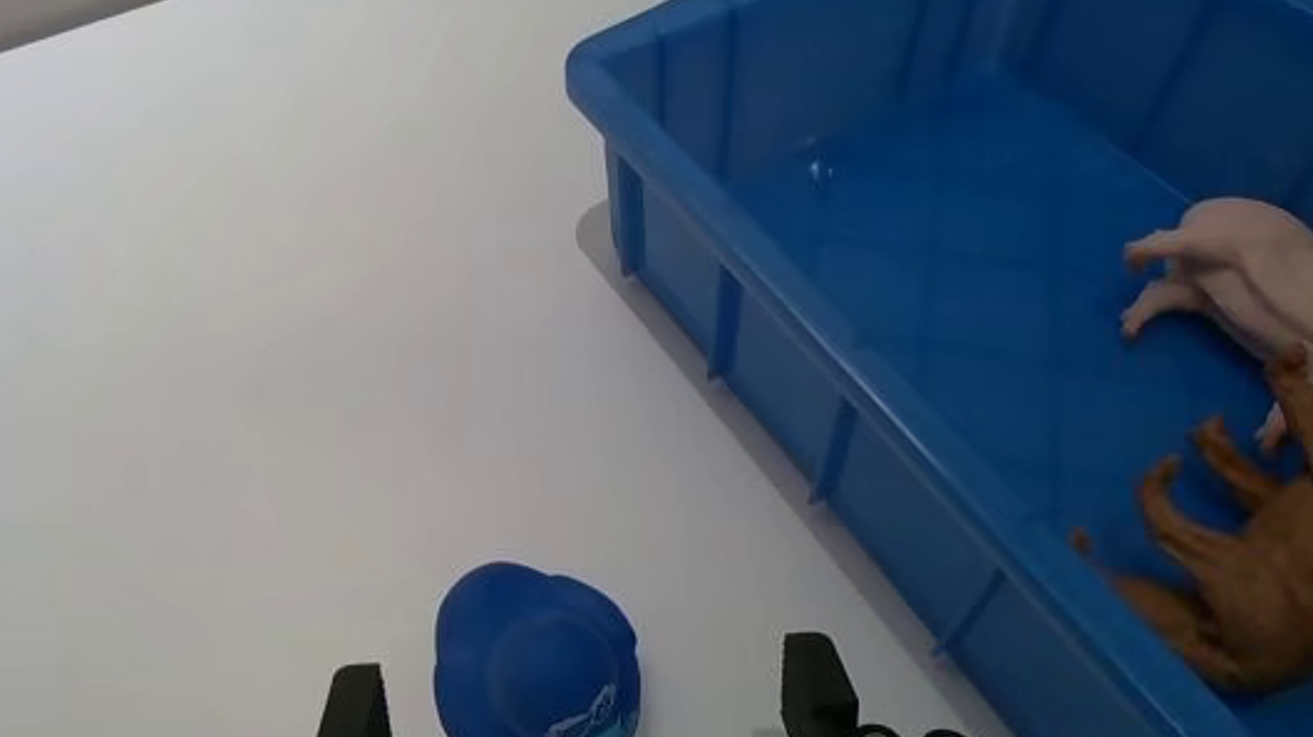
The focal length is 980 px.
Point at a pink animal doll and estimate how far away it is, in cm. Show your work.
Location: (1244, 269)
Endpoints: (1230, 334), (1267, 205)
Apparent size = √((1267 - 1230)² + (334 - 205)²) = 134 px
Real size ≈ 3.5 cm
Distance = focal length × real size / apparent size = 980 × 3.5 / 134 = 25.6 cm
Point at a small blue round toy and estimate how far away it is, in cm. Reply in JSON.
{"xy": [537, 673], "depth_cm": 18.8}
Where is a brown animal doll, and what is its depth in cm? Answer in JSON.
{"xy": [1257, 576], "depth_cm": 20.1}
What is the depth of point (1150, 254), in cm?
26.0
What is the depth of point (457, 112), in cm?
35.1
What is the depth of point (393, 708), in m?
0.229
